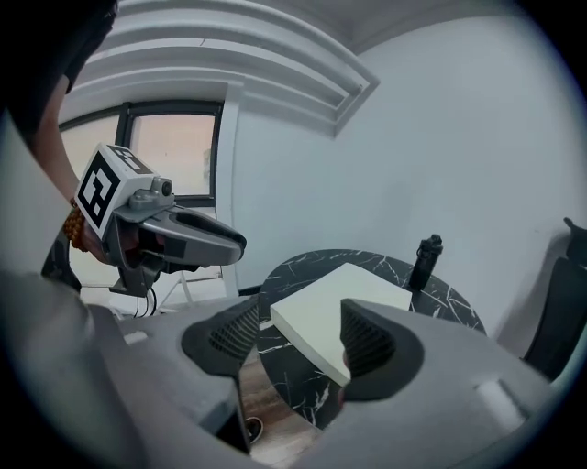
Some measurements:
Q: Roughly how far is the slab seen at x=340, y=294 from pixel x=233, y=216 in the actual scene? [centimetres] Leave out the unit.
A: 96.7
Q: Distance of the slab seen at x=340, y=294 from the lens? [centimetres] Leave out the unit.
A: 33.3
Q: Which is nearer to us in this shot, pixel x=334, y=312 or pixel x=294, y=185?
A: pixel x=334, y=312
